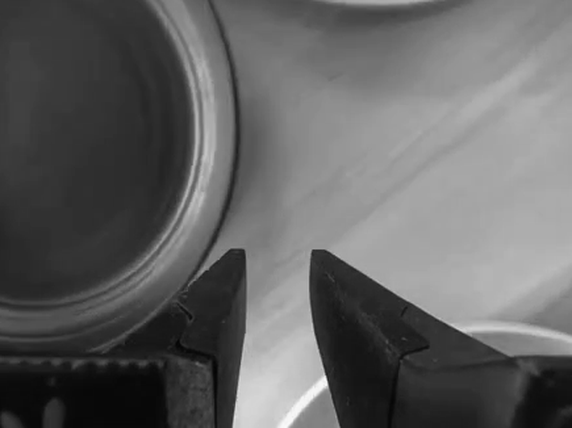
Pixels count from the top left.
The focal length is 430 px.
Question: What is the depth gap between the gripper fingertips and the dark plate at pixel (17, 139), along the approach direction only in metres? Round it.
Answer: 0.08 meters

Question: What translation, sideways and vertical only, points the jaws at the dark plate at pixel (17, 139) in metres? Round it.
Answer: left by 0.11 meters, up by 0.02 meters

